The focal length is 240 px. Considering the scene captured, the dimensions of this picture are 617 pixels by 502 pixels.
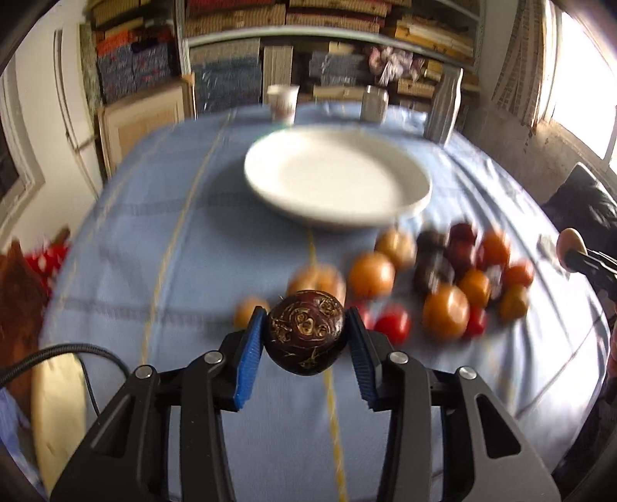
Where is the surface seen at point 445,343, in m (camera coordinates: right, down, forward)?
(0.123, 0.078, 0.170)

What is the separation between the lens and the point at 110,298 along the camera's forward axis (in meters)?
0.19

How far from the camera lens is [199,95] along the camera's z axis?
1.03 meters

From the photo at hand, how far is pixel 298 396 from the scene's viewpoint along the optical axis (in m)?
0.15

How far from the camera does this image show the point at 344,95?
1.16 m

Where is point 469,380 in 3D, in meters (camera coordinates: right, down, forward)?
(0.055, 0.042, 0.057)

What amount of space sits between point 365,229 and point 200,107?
53.10 inches

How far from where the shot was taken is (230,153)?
38.0 cm

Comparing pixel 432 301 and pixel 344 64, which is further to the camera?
pixel 344 64

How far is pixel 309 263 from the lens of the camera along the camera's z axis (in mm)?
229

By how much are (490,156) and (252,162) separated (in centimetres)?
173.6

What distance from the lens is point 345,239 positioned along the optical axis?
25.0 centimetres

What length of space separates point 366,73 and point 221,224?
1.39 m

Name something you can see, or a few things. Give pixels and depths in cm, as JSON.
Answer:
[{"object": "counter", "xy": [154, 239], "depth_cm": 24.2}, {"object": "white oval plate", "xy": [338, 180], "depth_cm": 31.4}, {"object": "dark maroon fruit", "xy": [307, 332], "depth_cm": 9.6}]

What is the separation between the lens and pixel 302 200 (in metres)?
0.28

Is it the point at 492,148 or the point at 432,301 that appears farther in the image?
the point at 492,148

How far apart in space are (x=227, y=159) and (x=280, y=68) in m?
1.10

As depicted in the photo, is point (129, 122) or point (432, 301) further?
point (129, 122)
